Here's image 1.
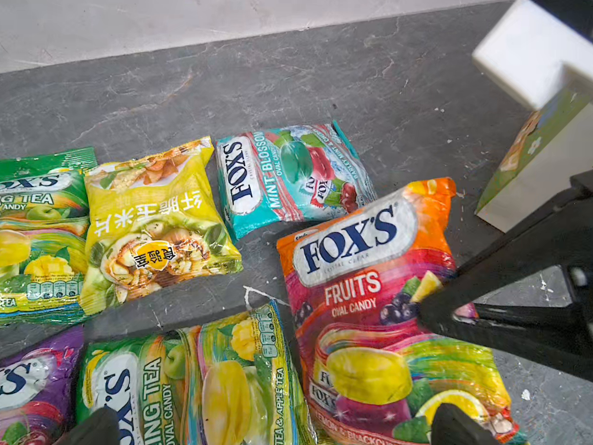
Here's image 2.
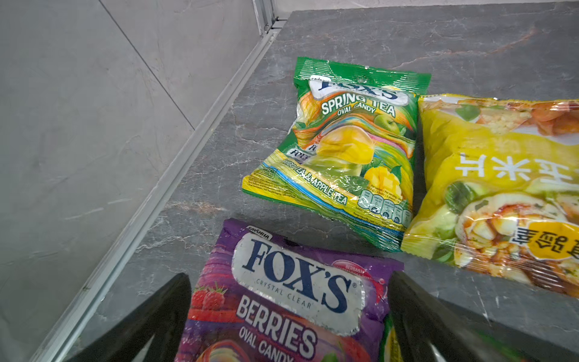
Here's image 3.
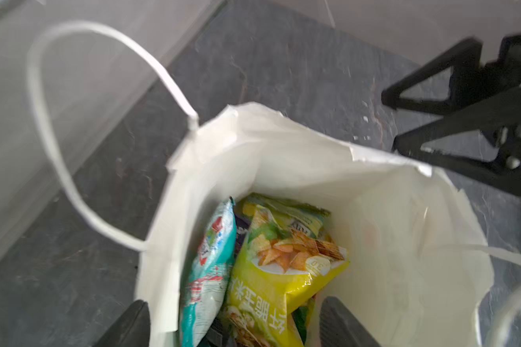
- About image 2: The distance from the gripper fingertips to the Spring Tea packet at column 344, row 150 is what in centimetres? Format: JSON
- {"result_cm": 9.8}
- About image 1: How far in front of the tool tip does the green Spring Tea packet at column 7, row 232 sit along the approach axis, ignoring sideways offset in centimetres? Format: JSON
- {"result_cm": 17.2}
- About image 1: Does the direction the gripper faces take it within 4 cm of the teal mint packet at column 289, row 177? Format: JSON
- {"result": true}
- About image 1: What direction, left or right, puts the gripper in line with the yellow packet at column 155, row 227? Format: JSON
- {"result": "left"}
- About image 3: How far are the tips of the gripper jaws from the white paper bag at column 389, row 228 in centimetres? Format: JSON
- {"result_cm": 19.2}
